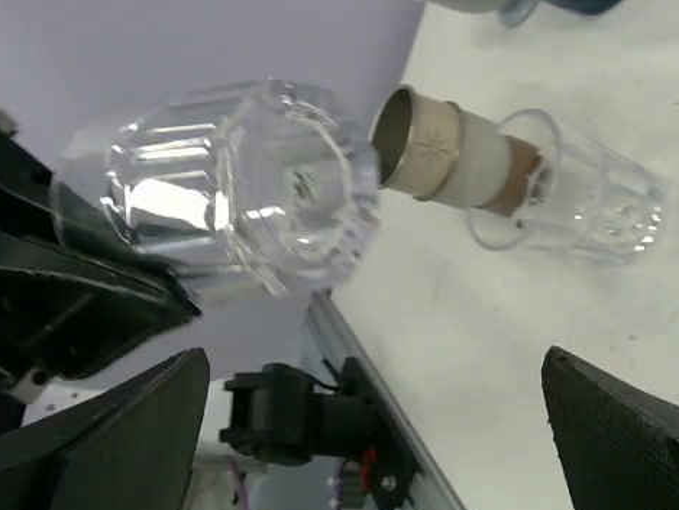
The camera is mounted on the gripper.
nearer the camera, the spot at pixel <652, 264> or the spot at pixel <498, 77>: spot at pixel <652, 264>
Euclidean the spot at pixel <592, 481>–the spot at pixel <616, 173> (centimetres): 30.2
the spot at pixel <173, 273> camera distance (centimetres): 18.3
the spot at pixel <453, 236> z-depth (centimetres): 53.2
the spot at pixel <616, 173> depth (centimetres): 36.1
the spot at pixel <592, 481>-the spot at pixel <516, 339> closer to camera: spot at pixel <592, 481>
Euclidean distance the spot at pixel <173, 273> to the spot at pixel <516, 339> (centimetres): 30.5
